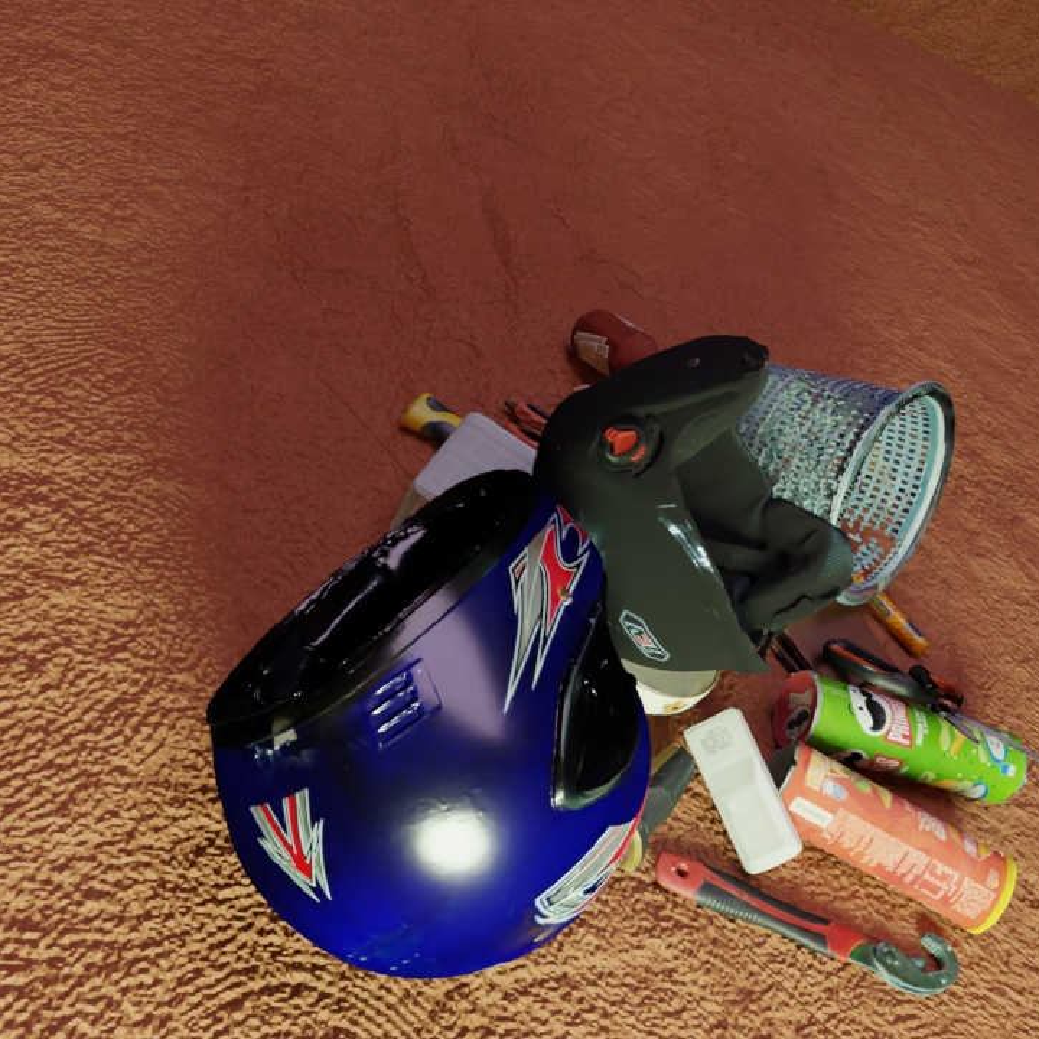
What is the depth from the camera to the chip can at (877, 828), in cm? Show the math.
Edges: (769, 765), (1010, 899)
True size across the line of sight ~ 22.7 cm
Apparent size = sqrt((1010 - 769)**2 + (899 - 765)**2) = 276 px
Focal length ~ 1320 px
Distance from the camera = focal length * true size / apparent size = 1320 * 22.7 / 276 = 108.6 cm
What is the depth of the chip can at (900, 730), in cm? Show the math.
Edges: (776, 703), (1027, 777)
True size across the line of sight ~ 23.4 cm
Apparent size = sqrt((1027 - 776)**2 + (777 - 703)**2) = 262 px
Distance from the camera = focal length * true size / apparent size = 1320 * 23.4 / 262 = 117.9 cm
